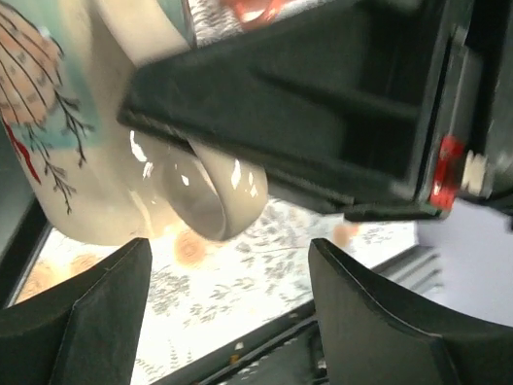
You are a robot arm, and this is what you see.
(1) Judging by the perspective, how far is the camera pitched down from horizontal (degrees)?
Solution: 44
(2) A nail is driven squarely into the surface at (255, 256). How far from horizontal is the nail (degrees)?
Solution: 90
